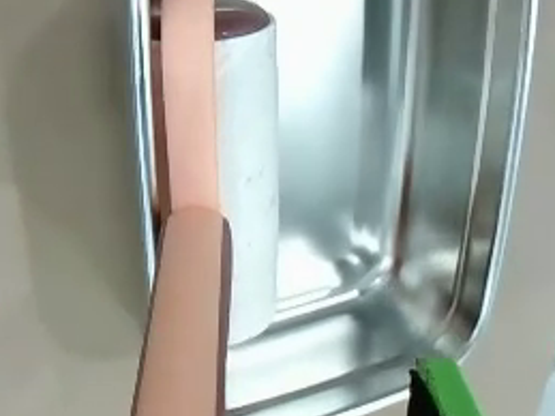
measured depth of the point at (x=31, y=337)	26.4 cm
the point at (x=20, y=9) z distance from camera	21.3 cm
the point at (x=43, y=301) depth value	26.0 cm
